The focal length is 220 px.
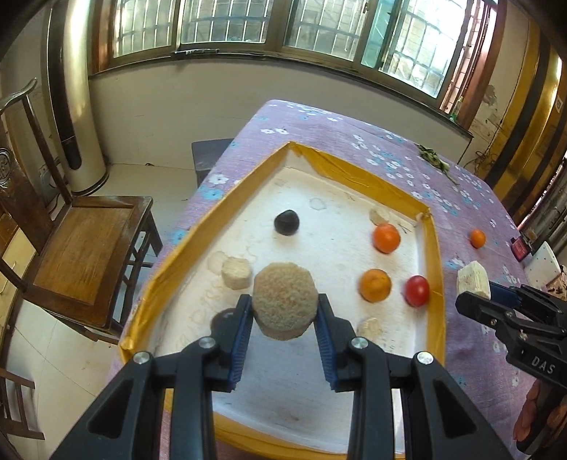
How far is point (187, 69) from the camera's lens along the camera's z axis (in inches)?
38.54

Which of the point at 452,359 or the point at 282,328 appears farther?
the point at 452,359

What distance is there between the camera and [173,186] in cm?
138.6

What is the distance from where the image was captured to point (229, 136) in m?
1.32

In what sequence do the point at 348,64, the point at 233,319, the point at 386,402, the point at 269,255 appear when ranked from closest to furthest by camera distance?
the point at 386,402 → the point at 233,319 → the point at 269,255 → the point at 348,64

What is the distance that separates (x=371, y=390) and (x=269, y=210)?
21.9 cm

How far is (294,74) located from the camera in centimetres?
101.1

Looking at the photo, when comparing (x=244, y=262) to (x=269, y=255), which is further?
(x=269, y=255)

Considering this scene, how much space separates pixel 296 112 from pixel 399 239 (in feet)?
1.43

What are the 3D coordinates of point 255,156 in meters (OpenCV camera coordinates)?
(-0.044, -0.115, 0.333)

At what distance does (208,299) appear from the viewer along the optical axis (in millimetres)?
168

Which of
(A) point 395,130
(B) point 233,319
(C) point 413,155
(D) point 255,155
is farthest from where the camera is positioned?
(A) point 395,130

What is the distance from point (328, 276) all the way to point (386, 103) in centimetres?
127.5

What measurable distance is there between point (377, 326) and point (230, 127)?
1.38 meters

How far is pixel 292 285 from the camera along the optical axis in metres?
0.10

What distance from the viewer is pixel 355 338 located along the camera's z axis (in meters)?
0.08

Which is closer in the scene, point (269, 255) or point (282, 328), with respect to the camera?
point (282, 328)

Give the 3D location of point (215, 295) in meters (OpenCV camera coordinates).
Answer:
(-0.056, 0.053, 0.172)

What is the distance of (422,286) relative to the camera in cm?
19.4

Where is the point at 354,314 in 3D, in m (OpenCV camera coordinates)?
(0.066, 0.077, 0.187)

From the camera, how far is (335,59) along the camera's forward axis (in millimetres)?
1007

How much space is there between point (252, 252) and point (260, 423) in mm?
150

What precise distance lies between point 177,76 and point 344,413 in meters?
1.55
